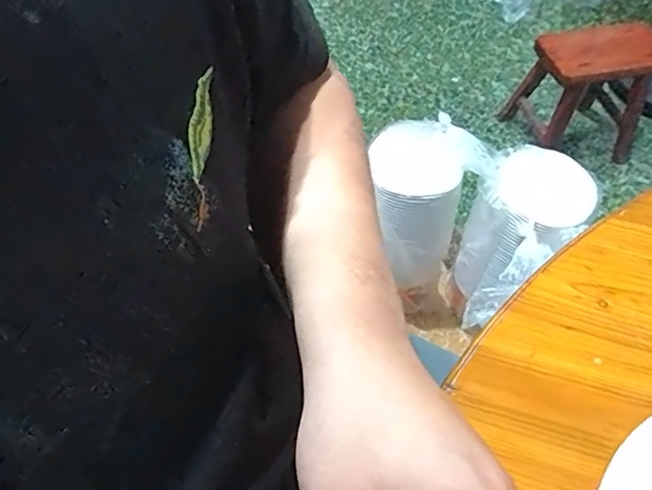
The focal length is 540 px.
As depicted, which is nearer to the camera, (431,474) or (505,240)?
(431,474)

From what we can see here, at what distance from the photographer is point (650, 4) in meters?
1.955

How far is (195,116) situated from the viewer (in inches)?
9.02

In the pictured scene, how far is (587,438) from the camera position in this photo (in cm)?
33.9

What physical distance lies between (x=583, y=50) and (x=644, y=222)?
1.090m

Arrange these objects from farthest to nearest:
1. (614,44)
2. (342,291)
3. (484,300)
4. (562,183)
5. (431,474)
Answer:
(614,44) → (562,183) → (484,300) → (342,291) → (431,474)

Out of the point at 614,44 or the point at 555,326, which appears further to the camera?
the point at 614,44

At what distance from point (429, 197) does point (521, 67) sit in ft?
3.718

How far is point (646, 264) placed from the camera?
1.369ft

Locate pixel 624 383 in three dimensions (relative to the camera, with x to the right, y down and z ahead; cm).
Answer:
(20.6, 9.6, 36.0)

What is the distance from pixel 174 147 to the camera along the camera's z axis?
0.723 ft

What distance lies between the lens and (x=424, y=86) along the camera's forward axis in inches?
67.14

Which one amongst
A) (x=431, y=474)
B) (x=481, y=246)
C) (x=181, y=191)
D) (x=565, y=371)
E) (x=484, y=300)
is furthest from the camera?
(x=481, y=246)

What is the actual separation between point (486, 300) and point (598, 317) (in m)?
0.413

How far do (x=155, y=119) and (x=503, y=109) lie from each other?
1.533 m

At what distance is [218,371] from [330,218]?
10.2cm

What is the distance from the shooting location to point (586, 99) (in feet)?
5.078

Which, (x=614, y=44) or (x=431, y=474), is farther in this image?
(x=614, y=44)

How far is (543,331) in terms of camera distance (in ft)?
1.262

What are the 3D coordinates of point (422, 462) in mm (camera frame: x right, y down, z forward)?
(37, 84, 204)

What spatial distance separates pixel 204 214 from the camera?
238 millimetres

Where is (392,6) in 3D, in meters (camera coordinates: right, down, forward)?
(0.240, -0.851, 1.968)

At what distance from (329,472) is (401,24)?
1.940 metres
